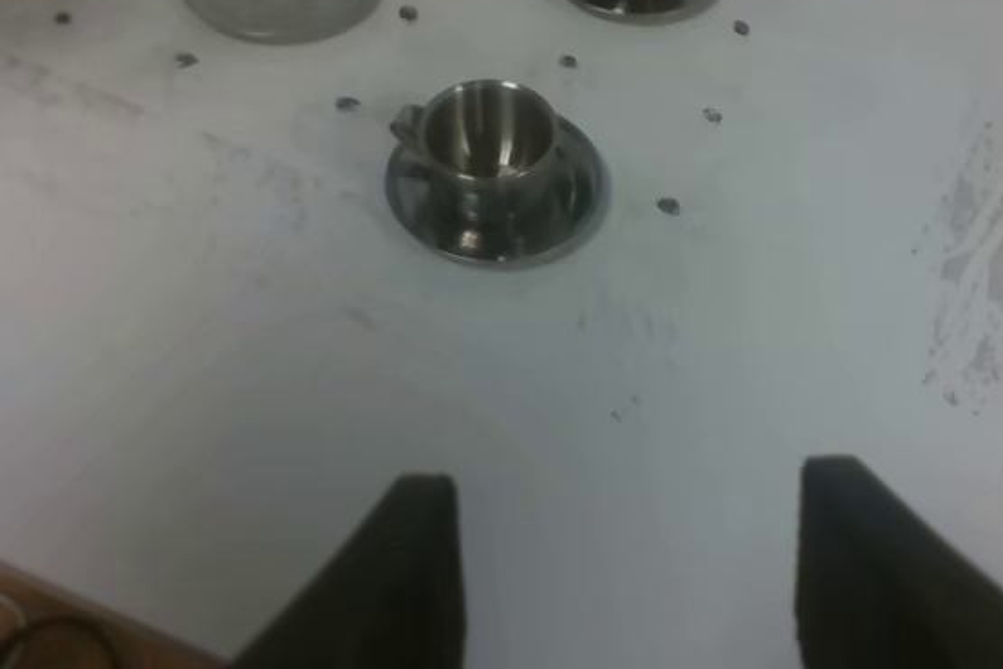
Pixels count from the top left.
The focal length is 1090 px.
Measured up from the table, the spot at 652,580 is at 0.00 m.
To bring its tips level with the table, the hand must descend 0.24 m.
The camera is 0.36 m above the table.
